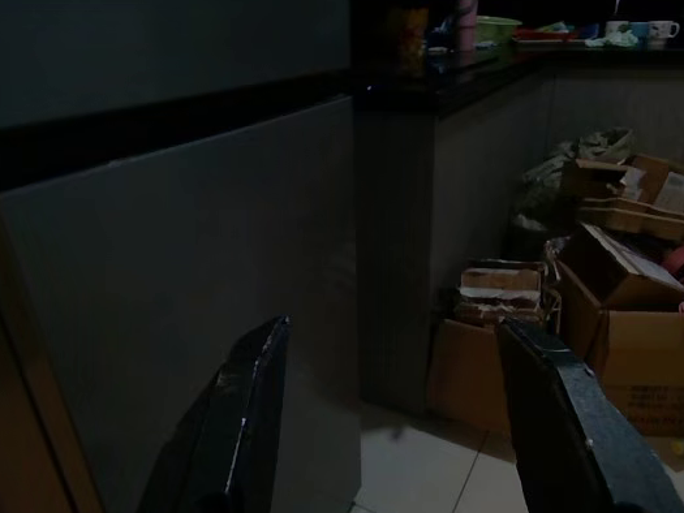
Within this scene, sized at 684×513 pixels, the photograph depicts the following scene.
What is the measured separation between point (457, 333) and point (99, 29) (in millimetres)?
989

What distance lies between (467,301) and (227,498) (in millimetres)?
1189

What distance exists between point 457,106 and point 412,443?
0.788 meters

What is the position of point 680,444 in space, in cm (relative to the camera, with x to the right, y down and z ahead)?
(76.5, 42.5, 114.0)

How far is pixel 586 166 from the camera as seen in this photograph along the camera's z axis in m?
1.457

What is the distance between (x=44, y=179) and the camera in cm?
38.1

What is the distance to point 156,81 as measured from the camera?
1.484 feet

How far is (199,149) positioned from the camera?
0.514 meters

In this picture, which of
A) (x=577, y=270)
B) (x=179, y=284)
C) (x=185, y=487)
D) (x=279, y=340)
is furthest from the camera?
(x=577, y=270)

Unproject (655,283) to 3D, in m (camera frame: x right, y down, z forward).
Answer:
(0.691, 0.059, 1.128)

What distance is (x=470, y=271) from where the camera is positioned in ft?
4.063

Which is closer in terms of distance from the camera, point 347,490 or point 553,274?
point 347,490

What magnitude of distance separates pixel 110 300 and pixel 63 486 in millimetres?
205

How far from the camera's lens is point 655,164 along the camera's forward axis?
4.224 feet

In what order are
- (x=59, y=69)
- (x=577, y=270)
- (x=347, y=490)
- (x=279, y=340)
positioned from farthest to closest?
(x=577, y=270) > (x=347, y=490) > (x=59, y=69) > (x=279, y=340)

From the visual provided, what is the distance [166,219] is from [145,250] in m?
0.035

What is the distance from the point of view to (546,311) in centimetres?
117.9

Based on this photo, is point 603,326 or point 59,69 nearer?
point 59,69

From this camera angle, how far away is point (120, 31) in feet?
1.350

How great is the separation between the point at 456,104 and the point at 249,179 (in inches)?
25.76

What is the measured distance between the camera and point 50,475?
20.01 inches

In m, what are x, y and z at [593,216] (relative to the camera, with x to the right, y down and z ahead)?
(0.646, -0.102, 1.330)
